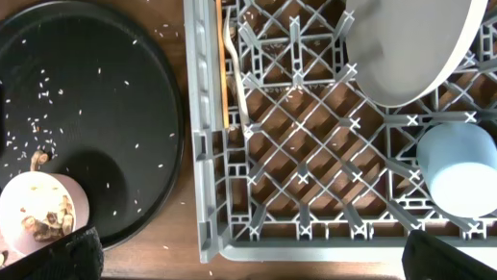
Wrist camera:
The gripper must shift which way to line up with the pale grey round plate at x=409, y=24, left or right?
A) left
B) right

B

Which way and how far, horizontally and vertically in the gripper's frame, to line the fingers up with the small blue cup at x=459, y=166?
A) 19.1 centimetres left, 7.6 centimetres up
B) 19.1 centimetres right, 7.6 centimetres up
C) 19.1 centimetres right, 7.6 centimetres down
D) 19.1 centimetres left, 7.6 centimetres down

C

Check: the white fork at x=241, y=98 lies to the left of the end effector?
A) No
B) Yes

B

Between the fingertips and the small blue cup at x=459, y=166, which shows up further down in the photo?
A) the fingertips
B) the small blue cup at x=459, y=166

A

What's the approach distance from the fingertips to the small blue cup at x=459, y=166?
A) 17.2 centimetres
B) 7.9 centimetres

A

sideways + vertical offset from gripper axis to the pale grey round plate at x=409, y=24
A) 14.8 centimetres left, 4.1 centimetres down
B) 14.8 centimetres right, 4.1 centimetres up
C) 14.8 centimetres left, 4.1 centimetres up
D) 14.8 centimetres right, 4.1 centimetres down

B

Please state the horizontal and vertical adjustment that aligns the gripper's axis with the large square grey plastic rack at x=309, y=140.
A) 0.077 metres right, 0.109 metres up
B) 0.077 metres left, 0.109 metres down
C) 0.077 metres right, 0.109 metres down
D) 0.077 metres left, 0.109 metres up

C

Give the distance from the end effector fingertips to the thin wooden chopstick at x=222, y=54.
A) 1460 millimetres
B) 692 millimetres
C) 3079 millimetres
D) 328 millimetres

D

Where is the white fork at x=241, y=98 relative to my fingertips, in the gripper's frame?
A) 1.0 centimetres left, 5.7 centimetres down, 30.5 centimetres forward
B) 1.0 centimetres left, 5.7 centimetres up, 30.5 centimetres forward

A

